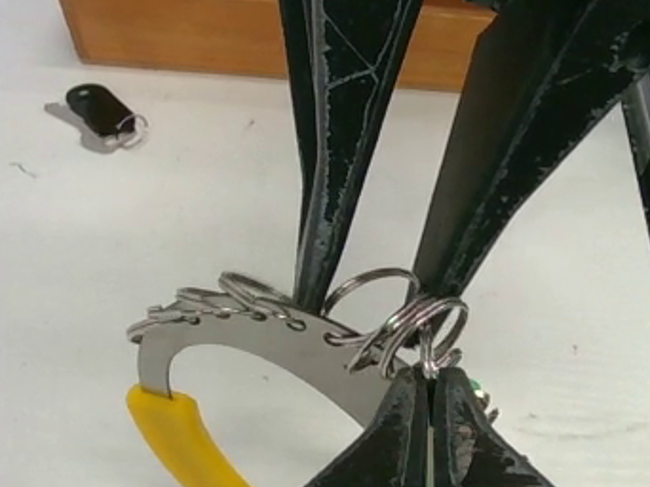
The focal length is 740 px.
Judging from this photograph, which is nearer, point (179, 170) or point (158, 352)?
point (158, 352)

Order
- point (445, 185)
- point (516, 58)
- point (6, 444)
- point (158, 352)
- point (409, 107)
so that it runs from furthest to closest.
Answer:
point (409, 107), point (6, 444), point (158, 352), point (445, 185), point (516, 58)

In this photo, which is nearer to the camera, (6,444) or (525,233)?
(6,444)

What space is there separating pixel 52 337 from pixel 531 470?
264mm

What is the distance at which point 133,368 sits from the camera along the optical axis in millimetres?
306

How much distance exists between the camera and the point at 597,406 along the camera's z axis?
11.20 inches

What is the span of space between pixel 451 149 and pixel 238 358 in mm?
171

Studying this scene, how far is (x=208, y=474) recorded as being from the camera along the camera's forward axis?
0.681 feet

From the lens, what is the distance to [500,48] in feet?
0.468

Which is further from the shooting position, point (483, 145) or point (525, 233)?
point (525, 233)

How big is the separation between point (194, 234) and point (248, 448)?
0.367 feet

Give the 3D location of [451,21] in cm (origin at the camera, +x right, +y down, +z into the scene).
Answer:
(6.6, -11.6, 38.9)

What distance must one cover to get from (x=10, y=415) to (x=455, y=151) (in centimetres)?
21.6

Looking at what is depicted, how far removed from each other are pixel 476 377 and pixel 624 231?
117mm

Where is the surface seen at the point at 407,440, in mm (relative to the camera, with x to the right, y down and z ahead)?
(11, 27, 101)

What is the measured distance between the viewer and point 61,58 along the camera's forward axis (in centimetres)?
44.5

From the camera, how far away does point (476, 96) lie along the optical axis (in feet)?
0.499

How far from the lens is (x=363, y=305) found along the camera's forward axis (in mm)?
323

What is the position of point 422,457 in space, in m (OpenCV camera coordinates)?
(0.013, 0.029, 0.099)

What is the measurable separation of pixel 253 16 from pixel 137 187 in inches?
4.28

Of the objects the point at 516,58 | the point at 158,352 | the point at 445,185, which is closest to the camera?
the point at 516,58

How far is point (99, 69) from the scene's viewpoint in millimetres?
437

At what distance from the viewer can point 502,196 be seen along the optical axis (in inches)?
5.10
